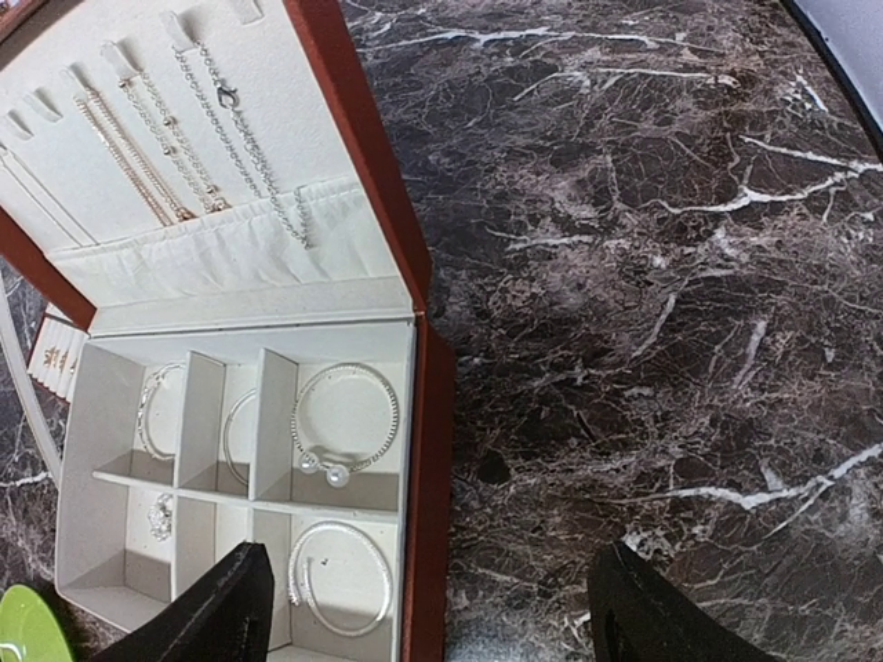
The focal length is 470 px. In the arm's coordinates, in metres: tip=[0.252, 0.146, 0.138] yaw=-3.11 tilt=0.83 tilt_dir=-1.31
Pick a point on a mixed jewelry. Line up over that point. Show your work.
Mixed jewelry: pixel (338, 472)
Spot straight below the gripper: (495, 530)
Gap right in the picture ≈ -0.075 m
Gap up in the picture ≈ 0.028 m
Picture right, in the arm's axes = (cos(yaw), sin(yaw)) = (cos(-3.11), sin(-3.11)) = (-1.000, -0.032)
Picture up, in the arm's axes = (-sin(yaw), cos(yaw)) = (0.032, -1.000)
Move = gap right × picture right + gap up × picture up = -0.075 × (-1.000, -0.032) + 0.028 × (0.032, -1.000) = (0.076, -0.026) m
New position = tip + move = (0.252, 0.146) + (0.076, -0.026) = (0.328, 0.120) m
Distance to move = √(0.076² + (-0.026)²) = 0.080 m
Already lined up (within 0.02 m)? 0.080 ≥ 0.02, so no
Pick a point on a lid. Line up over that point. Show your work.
Lid: pixel (301, 144)
Spot straight below the gripper: (495, 530)
Gap right in the picture ≈ -0.046 m
Gap up in the picture ≈ 0.129 m
Picture right, in the arm's axes = (cos(yaw), sin(yaw)) = (cos(-3.11), sin(-3.11)) = (-1.000, -0.032)
Picture up, in the arm's axes = (-sin(yaw), cos(yaw)) = (0.032, -1.000)
Move = gap right × picture right + gap up × picture up = -0.046 × (-1.000, -0.032) + 0.129 × (0.032, -1.000) = (0.050, -0.128) m
New position = tip + move = (0.252, 0.146) + (0.050, -0.128) = (0.302, 0.018) m
Distance to move = √(0.050² + (-0.128)²) = 0.137 m
Already lined up (within 0.02 m)? 0.137 ≥ 0.02, so no
